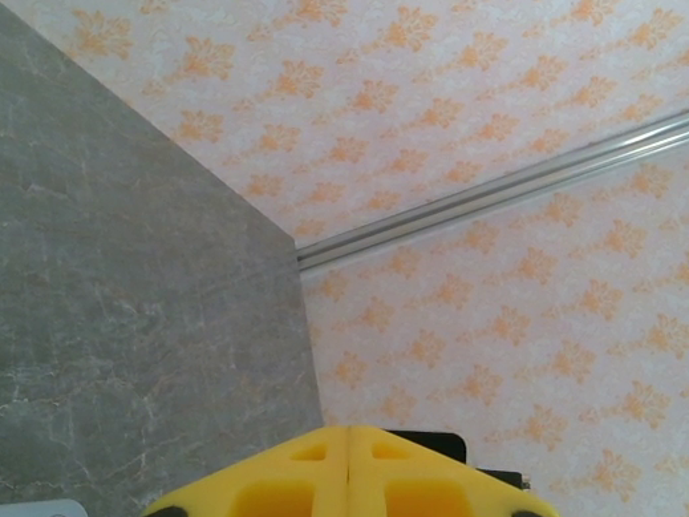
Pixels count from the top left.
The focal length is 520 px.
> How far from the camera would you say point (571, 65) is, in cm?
Its depth is about 60.3 cm.
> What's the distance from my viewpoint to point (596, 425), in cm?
Maybe 65.4 cm.
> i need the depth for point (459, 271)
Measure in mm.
Roughly 792 mm from the viewpoint.
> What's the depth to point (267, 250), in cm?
It's 73.6 cm away.
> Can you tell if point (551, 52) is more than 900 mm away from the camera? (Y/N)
N
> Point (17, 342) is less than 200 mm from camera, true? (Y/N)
N
